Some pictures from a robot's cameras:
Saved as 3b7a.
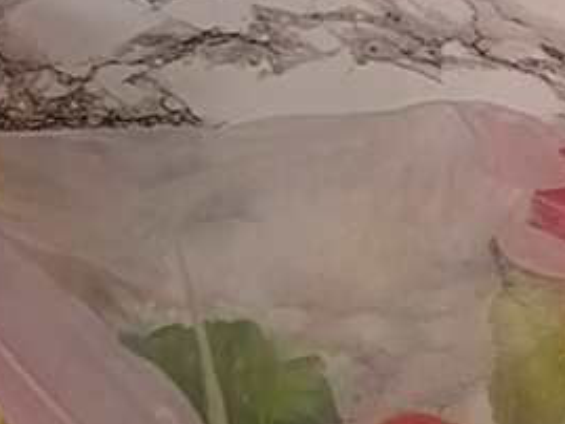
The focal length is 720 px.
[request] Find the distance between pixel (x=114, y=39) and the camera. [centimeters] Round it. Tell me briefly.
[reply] That's 43 cm.
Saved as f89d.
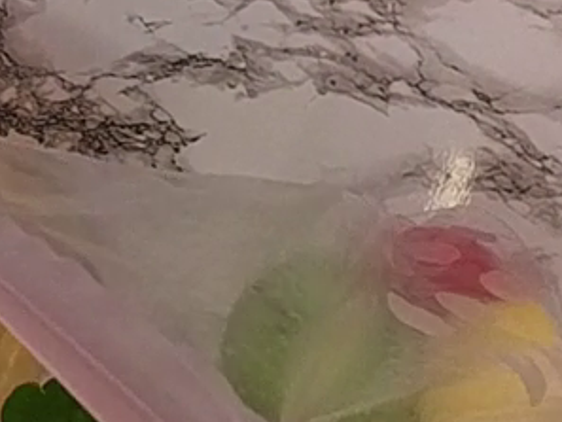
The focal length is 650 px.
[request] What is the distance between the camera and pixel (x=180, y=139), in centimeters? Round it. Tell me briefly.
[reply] 43 cm from the camera.
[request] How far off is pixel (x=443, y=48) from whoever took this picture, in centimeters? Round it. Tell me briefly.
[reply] 40 cm, roughly.
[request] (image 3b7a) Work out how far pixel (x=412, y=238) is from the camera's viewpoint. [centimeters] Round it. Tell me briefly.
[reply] Maybe 35 cm.
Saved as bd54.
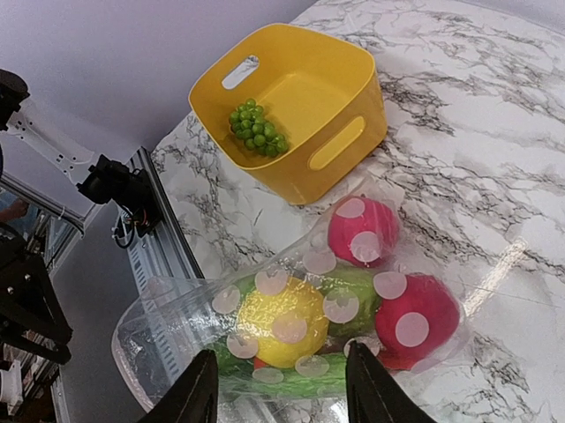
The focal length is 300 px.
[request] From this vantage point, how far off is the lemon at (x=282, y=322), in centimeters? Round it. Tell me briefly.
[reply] I'd estimate 22 cm.
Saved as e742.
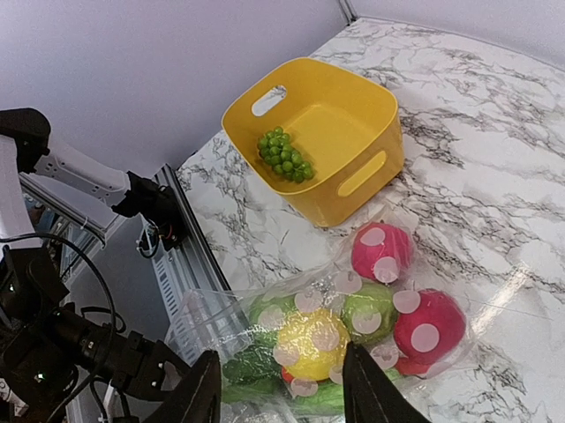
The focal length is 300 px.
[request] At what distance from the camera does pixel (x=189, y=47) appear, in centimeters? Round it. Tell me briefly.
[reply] I'd estimate 68 cm.
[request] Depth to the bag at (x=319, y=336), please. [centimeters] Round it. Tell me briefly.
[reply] Its depth is about 27 cm.
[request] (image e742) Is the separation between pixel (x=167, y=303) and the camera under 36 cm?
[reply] no
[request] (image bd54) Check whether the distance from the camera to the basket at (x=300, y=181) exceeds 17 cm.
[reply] yes
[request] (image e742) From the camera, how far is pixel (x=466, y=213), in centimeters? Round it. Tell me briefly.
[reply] Roughly 34 cm.
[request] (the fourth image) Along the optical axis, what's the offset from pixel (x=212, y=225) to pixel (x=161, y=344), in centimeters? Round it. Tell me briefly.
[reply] About -31 cm.
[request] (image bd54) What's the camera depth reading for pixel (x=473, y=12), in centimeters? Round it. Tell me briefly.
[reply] It's roughly 40 cm from the lens.
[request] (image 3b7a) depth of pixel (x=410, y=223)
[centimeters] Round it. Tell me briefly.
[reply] I'd estimate 36 cm.
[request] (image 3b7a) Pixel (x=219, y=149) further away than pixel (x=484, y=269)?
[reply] yes
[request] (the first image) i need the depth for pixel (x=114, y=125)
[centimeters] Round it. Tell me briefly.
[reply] 42 cm, roughly.
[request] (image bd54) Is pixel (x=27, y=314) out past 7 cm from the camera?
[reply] yes
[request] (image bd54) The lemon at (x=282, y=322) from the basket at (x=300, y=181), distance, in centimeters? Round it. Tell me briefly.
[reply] About 17 cm, straight-line.
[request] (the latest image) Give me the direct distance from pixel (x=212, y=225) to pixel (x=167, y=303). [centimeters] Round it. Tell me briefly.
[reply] Looks like 18 cm.
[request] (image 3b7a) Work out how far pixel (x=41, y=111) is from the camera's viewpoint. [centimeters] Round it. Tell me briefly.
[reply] Somewhere near 43 cm.
